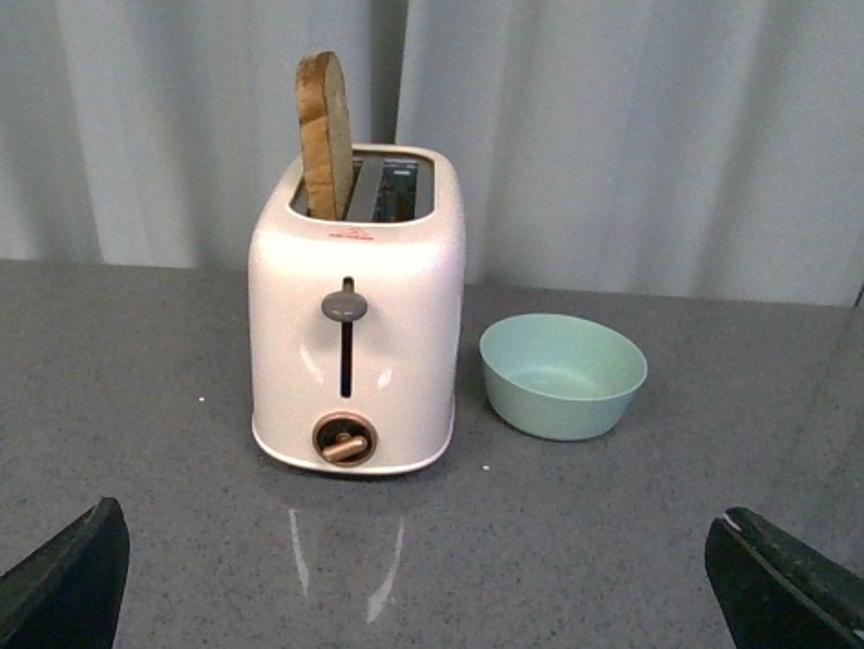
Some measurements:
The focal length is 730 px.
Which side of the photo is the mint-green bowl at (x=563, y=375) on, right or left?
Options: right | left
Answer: right
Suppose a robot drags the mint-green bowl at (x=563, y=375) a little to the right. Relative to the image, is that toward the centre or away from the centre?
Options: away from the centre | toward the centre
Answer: away from the centre
